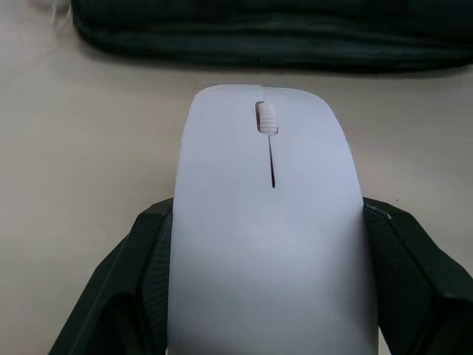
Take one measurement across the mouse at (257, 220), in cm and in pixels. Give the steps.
Actual span ≈ 5.0 cm
Endpoints: (173, 220), (363, 220)
Span in the image = 363 − 173 = 190 px
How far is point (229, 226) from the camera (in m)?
0.073
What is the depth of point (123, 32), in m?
0.228
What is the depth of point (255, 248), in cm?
7.0
